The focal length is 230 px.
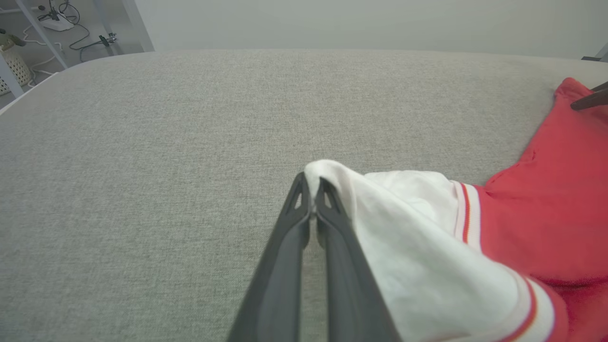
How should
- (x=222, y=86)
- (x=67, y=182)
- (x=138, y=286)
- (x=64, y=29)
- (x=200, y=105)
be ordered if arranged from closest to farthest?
(x=138, y=286) < (x=67, y=182) < (x=200, y=105) < (x=222, y=86) < (x=64, y=29)

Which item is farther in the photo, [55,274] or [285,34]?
[285,34]

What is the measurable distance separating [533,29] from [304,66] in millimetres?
642

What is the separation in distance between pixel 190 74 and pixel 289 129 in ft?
0.52

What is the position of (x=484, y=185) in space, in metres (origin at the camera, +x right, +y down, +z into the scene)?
(0.138, 0.018, 0.174)

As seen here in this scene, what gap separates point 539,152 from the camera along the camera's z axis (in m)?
0.20

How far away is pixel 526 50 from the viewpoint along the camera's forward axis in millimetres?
574

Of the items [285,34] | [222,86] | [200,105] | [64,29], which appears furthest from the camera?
[64,29]

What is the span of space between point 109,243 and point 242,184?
91 millimetres

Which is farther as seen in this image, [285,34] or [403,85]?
[285,34]

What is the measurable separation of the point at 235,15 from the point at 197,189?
1.638 feet

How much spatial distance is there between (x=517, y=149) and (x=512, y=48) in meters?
0.58

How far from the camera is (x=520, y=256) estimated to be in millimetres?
130

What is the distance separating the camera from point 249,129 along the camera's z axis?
207 millimetres

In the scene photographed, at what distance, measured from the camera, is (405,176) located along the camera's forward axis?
153 millimetres

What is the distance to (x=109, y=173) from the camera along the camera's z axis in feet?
0.57

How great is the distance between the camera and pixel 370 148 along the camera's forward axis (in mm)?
196

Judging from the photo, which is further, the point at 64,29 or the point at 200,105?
the point at 64,29

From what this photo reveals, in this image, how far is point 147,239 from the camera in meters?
0.14

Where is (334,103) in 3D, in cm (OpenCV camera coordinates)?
(3.1, -6.0, 23.6)

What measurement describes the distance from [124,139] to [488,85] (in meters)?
0.40

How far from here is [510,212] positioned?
15.1 cm

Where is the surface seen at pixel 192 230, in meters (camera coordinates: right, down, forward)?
(-0.072, 0.044, 0.149)
